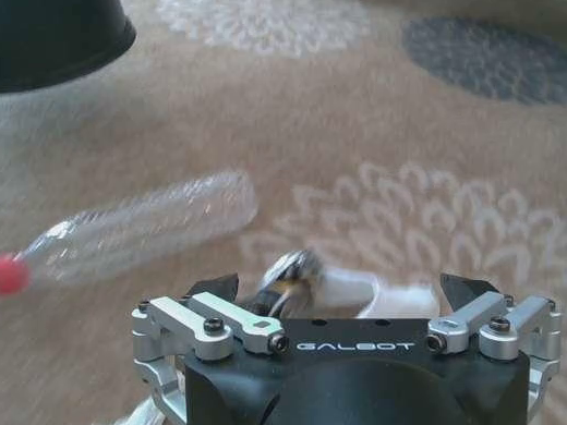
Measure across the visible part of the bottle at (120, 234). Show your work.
True size ≈ 5.9 cm
Edge pixels: (113, 207), (130, 268)
Size in pixels = √((130 − 113)² + (268 − 207)²) = 63 px
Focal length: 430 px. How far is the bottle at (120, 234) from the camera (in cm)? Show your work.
Distance = focal length × true size ÷ size in pixels = 430 × 5.9 ÷ 63 = 40.3 cm
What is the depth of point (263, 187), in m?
0.501
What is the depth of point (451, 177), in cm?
55.1
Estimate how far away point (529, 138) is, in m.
0.635
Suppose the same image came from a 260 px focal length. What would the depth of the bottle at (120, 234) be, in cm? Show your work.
Distance = focal length × true size ÷ size in pixels = 260 × 5.9 ÷ 63 = 24.3 cm
